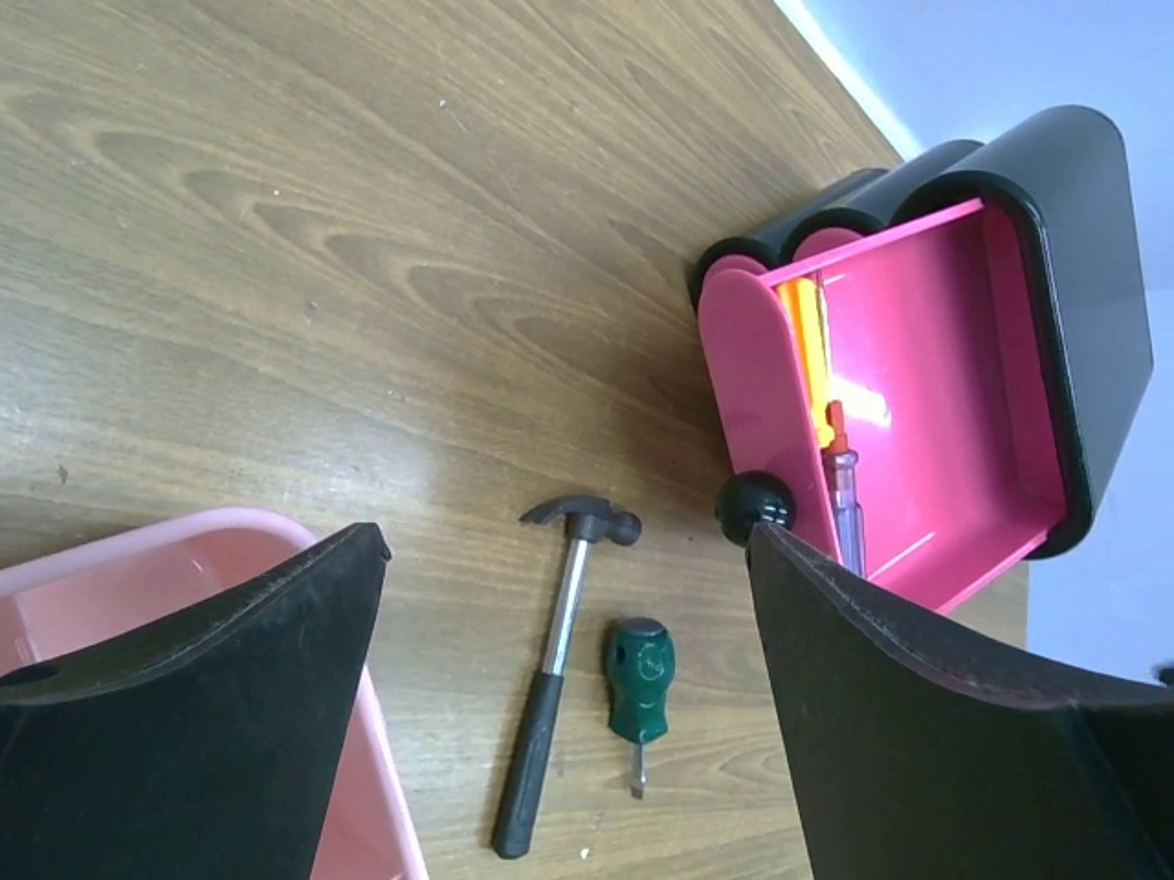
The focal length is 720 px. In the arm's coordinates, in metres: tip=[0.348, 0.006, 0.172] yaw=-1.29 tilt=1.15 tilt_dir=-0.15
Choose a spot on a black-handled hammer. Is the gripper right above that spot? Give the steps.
Black-handled hammer: pixel (553, 679)
Going straight down, the gripper lands at: (284, 531)
Offset right in the picture ≈ 0.122 m
Offset up in the picture ≈ -0.069 m
Picture right, in the arm's axes = (cos(yaw), sin(yaw)) = (cos(-1.29), sin(-1.29)) = (0.277, -0.961)
Picture up, in the arm's axes = (-sin(yaw), cos(yaw)) = (0.961, 0.277)
Move = offset right × picture right + offset up × picture up = 0.122 × (0.277, -0.961) + (-0.069) × (0.961, 0.277) = (-0.033, -0.136) m
Target = tip + move = (0.348, 0.006) + (-0.033, -0.136) = (0.315, -0.130) m
Length of the move = √((-0.033)² + (-0.136)²) = 0.140 m
Lined up (within 0.02 m)? 0.140 ≥ 0.02, so no
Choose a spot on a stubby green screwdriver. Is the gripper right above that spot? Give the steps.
Stubby green screwdriver: pixel (637, 670)
Going straight down, the gripper lands at: (284, 531)
Offset right in the picture ≈ 0.164 m
Offset up in the picture ≈ -0.069 m
Picture right, in the arm's axes = (cos(yaw), sin(yaw)) = (cos(-1.29), sin(-1.29)) = (0.277, -0.961)
Picture up, in the arm's axes = (-sin(yaw), cos(yaw)) = (0.961, 0.277)
Move = offset right × picture right + offset up × picture up = 0.164 × (0.277, -0.961) + (-0.069) × (0.961, 0.277) = (-0.021, -0.177) m
Target = tip + move = (0.348, 0.006) + (-0.021, -0.177) = (0.327, -0.171) m
Length of the move = √((-0.021)² + (-0.177)²) = 0.178 m
Lined up (within 0.02 m)? 0.178 ≥ 0.02, so no
